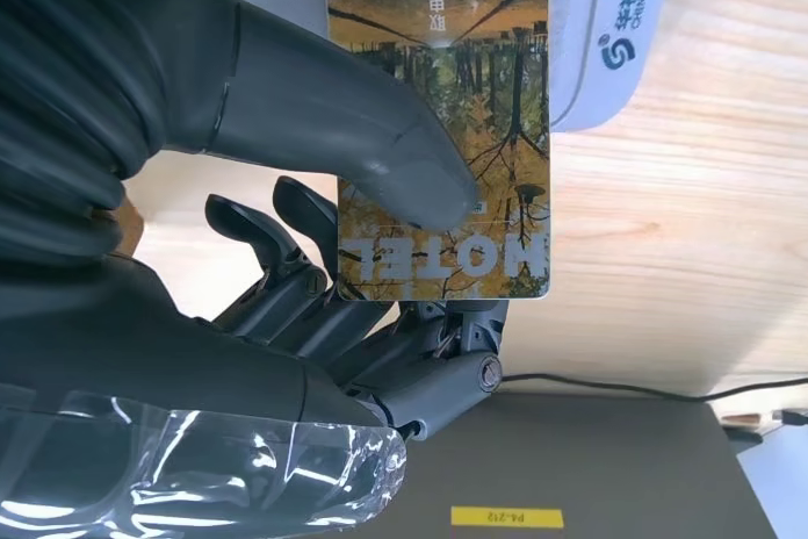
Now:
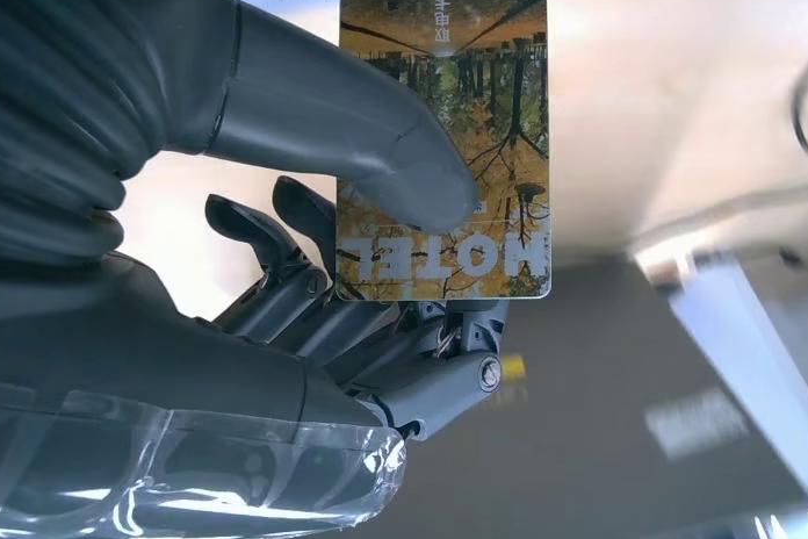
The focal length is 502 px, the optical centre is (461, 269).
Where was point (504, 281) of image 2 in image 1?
moved
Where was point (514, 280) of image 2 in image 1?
moved
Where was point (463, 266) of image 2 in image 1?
moved
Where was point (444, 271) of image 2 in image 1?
moved
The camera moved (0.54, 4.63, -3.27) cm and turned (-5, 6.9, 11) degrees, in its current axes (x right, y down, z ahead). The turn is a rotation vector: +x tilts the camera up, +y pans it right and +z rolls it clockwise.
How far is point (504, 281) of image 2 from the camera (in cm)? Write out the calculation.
In image 1: it moved, so can't triangulate
Depth ≈ 13.1 cm
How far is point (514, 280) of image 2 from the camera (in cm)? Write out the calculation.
In image 1: it moved, so can't triangulate
Depth ≈ 13.0 cm
